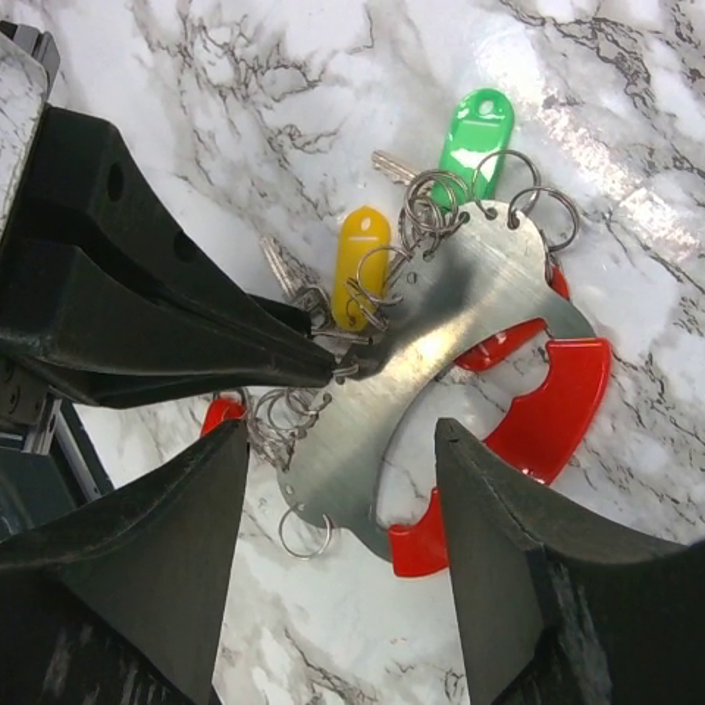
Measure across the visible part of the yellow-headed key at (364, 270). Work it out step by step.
Real size ≈ 2.0 cm
Opposite edges: (337, 266), (385, 273)
Size in pixels = √((385 - 337)² + (273 - 266)²) = 49 px
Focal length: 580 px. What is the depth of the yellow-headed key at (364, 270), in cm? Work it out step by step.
Depth = focal length × real size / size in pixels = 580 × 2.0 / 49 = 23.7 cm
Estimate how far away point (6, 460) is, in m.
0.36
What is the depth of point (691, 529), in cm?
18.0
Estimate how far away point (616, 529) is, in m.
0.08
